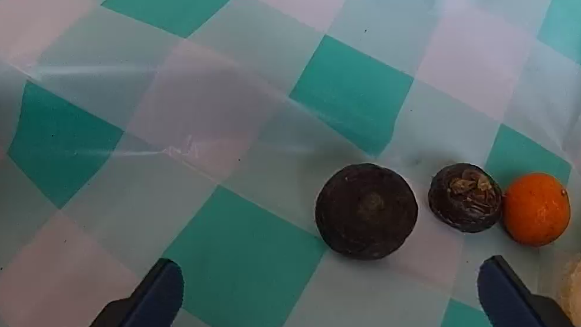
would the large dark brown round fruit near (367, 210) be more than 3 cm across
yes
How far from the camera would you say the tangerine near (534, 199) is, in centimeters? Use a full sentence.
Relative to the camera, the tangerine near (534, 199) sits at a depth of 15.4 cm.
